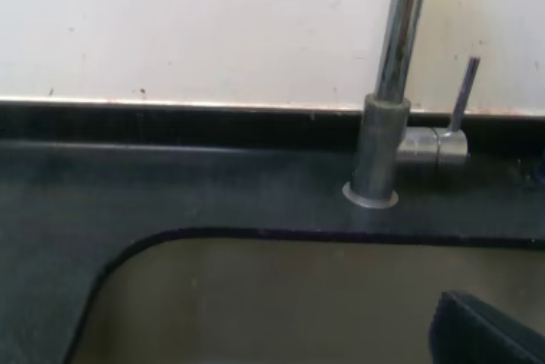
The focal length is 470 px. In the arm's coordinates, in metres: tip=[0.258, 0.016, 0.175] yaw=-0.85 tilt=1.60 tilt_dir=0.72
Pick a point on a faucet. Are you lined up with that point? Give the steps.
Faucet: at (393, 143)
Going straight down, the gripper lands: below the image
Error right in the image ≈ 0.147 m
Error up in the image ≈ 0.275 m
Image right, in the arm's axes = (cos(yaw), sin(yaw)) = (cos(-0.85), sin(-0.85)) = (0.660, -0.751)
Image up, in the arm's axes = (-sin(yaw), cos(yaw)) = (0.751, 0.660)
Move = error right × image right + error up × image up = 0.147 × (0.660, -0.751) + 0.275 × (0.751, 0.660) = (0.304, 0.071) m
Goal = tip + move = (0.258, 0.016) + (0.304, 0.071) = (0.562, 0.087) m
Distance to move = √(0.304² + 0.071²) = 0.312 m
Lined up (within 0.02 m)? 0.312 ≥ 0.02, so no
